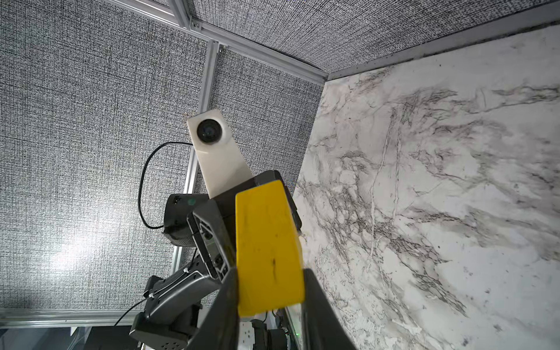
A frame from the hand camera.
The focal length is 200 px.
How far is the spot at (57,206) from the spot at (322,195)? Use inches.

33.8 in

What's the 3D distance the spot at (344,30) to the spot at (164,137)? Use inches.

23.7 in

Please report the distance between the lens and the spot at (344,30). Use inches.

17.1 in

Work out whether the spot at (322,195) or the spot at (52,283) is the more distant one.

the spot at (52,283)

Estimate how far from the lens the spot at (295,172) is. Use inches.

32.3 in

